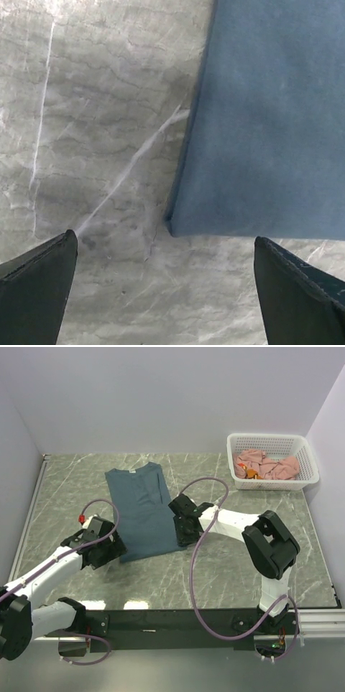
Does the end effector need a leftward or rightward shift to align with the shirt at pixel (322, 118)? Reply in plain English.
Right, judging by the image.
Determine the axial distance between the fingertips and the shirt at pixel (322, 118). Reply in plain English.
Looks like 7.3 cm.
